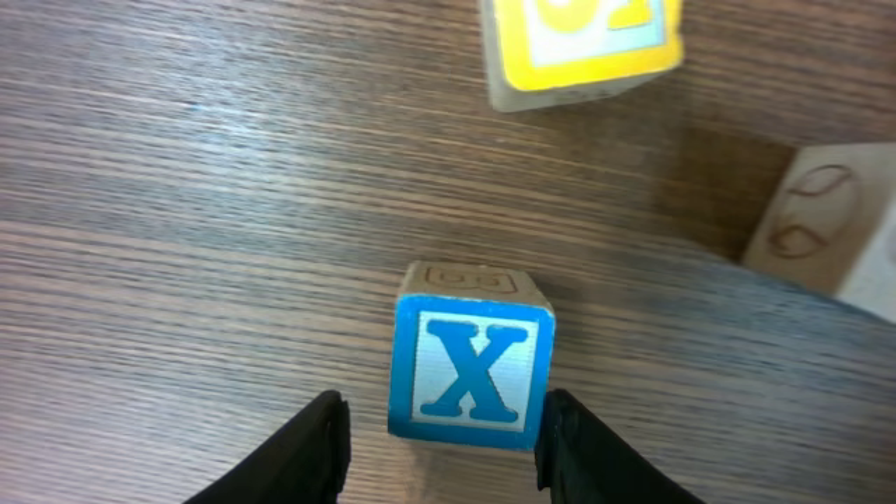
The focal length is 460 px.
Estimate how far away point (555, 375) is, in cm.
12.0
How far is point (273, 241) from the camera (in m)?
0.12
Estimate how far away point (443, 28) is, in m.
0.11
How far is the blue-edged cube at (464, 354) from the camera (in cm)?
8.2
